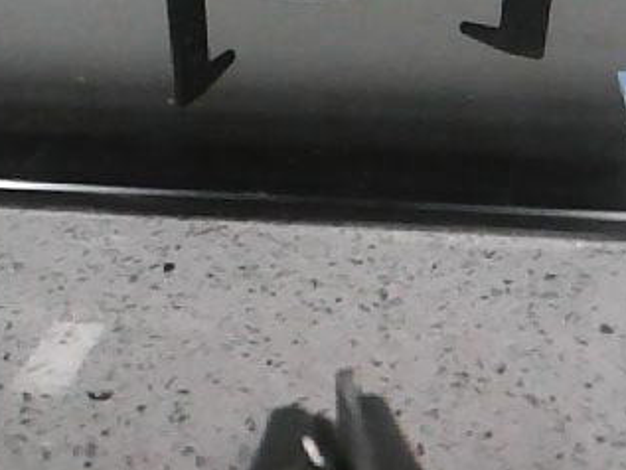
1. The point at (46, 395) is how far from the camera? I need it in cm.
18.1
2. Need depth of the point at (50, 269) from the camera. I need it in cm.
21.1
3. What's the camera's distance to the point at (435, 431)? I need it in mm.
173
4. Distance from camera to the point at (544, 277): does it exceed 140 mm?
Yes.
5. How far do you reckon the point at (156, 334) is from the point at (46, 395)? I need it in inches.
1.0
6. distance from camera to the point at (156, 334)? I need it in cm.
19.4
